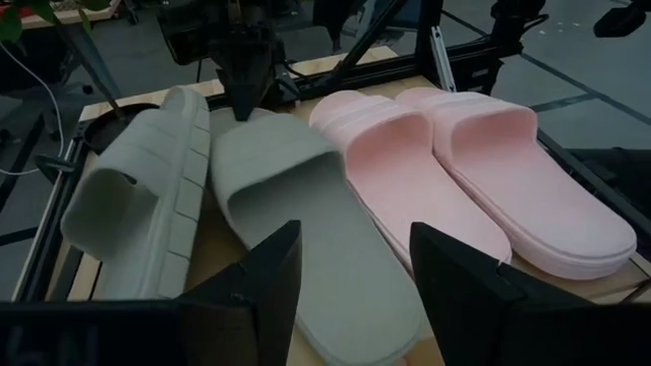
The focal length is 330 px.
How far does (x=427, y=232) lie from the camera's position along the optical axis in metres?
0.096

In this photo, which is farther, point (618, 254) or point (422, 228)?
point (618, 254)

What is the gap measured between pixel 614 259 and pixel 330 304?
343mm

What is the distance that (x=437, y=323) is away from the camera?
0.285ft

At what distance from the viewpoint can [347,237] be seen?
279 millimetres

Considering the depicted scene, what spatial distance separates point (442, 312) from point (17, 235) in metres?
2.210

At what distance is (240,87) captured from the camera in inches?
12.76

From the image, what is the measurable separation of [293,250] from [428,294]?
4.0 cm

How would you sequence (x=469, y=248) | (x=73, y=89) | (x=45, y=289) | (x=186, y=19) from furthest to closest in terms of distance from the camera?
(x=73, y=89)
(x=45, y=289)
(x=186, y=19)
(x=469, y=248)

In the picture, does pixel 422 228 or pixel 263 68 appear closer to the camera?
pixel 422 228

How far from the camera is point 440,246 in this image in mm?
85

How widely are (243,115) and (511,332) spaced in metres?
0.311

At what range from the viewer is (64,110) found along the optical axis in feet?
7.566

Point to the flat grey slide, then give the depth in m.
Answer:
(254, 131), 0.312 m

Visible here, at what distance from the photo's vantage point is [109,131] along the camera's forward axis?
1.678ft

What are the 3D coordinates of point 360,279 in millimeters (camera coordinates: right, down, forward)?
(26, 73, 259)

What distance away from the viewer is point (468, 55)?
832 millimetres

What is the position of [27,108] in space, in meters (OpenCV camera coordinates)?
(-2.145, -0.557, 2.335)
